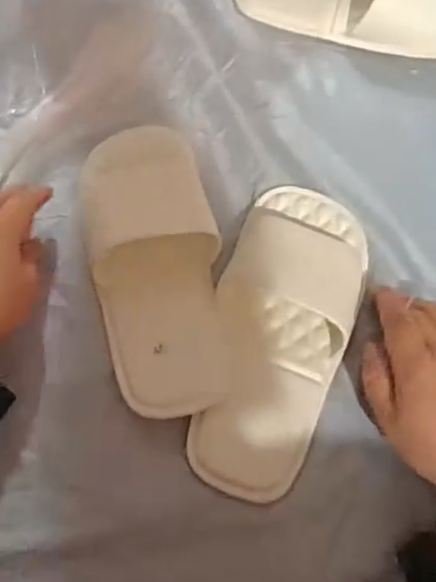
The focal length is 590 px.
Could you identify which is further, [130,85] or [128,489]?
[130,85]

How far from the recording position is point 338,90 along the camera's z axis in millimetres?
543

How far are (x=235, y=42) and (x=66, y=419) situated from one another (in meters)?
0.37

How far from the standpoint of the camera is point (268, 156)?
0.51 meters

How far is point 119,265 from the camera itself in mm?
414

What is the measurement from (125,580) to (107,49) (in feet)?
1.41

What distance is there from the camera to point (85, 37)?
523 millimetres

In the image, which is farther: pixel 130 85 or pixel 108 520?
pixel 130 85

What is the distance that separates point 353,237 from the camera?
18.60 inches

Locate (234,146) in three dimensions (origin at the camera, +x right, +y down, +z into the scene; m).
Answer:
(0.011, -0.123, 0.501)

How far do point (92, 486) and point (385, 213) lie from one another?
32.0cm

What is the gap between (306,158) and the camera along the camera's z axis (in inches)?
20.20

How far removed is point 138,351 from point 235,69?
0.926 feet

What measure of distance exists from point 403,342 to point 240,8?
0.37 meters

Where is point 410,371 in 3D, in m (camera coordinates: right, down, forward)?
(0.119, 0.050, 0.393)

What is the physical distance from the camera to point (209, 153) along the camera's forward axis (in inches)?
19.46

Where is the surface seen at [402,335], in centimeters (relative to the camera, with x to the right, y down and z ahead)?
(11.8, 2.8, 40.5)

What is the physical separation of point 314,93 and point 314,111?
0.02m

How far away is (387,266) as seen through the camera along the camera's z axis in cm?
48.5

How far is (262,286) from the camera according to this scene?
443mm
